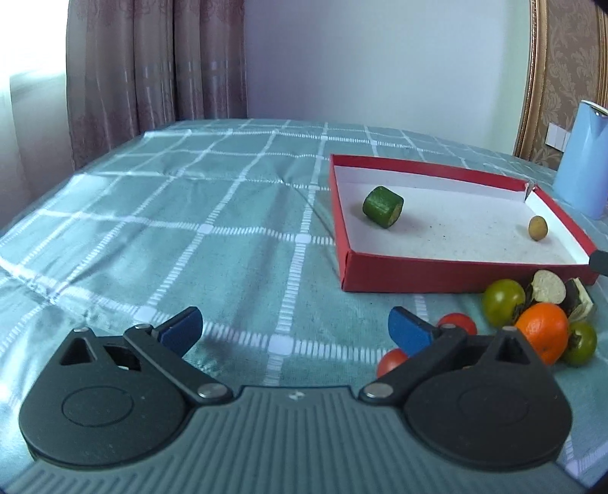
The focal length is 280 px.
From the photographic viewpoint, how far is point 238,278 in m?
0.193

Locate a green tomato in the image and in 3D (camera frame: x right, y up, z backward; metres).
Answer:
[503,302], at (0.136, -0.040, -0.146)

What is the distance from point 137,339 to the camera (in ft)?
0.267

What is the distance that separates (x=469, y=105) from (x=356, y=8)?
0.598 m

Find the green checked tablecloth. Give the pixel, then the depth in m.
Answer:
(190, 212), 0.267 m

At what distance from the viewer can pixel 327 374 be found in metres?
0.136

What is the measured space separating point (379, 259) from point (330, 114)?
1.133 meters

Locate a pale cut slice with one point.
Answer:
(549,287)

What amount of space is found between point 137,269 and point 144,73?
0.788m

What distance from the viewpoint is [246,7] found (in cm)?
96.0

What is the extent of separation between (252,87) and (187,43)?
18.08 inches

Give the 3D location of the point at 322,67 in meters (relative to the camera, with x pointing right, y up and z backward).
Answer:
(0.113, 0.734, -1.037)

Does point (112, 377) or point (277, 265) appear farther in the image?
point (277, 265)

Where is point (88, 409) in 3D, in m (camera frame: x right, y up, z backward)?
(-0.047, -0.038, -0.043)

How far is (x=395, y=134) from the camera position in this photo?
0.567m

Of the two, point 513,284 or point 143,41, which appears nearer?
point 513,284

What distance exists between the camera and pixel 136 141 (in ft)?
1.675

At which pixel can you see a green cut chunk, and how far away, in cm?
[382, 207], 24.1 cm

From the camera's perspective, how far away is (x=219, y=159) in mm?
390

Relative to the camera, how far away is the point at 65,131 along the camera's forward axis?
20.31 inches

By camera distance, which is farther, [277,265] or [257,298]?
[277,265]
